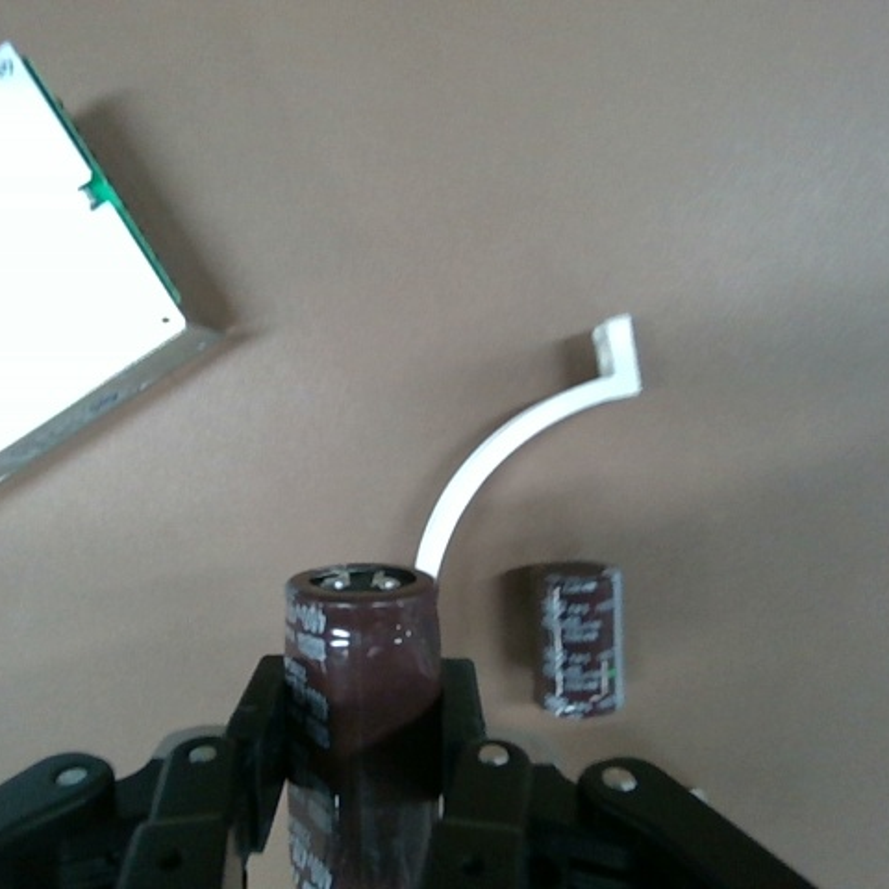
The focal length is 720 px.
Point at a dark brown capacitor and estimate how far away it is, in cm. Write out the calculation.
Location: (578, 593)
Opposite edges: (575, 561), (584, 716)
Size in pixels = √((584 − 575)² + (716 − 561)²) = 155 px
Actual size ≈ 5.0 cm
Distance = focal length × actual size / size in pixels = 720 × 5.0 / 155 = 23.2 cm
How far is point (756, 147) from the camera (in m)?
0.245
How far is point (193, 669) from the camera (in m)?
0.266
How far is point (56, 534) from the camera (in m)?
0.263
